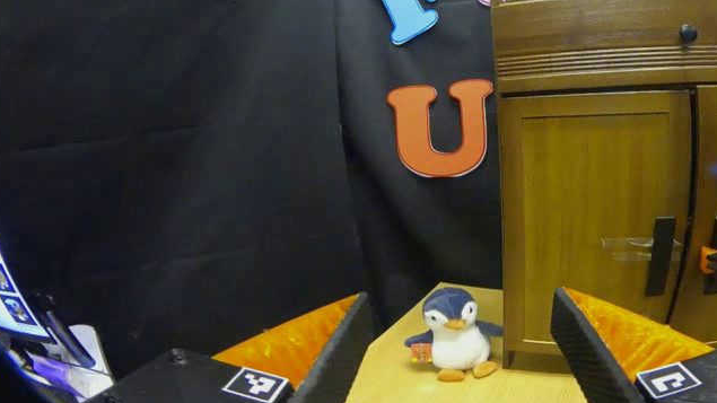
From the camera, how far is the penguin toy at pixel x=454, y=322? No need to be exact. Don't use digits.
fifty-seven centimetres

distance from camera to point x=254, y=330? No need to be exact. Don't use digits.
ninety-one centimetres

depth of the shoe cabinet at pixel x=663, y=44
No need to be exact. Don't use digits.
twenty-eight centimetres

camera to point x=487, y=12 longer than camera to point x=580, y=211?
yes

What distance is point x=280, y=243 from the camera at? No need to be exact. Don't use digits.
ninety-five centimetres

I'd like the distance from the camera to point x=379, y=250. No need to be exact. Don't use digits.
one hundred sixteen centimetres

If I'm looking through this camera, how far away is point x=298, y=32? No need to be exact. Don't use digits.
ninety centimetres

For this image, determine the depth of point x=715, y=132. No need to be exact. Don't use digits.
twenty-eight centimetres

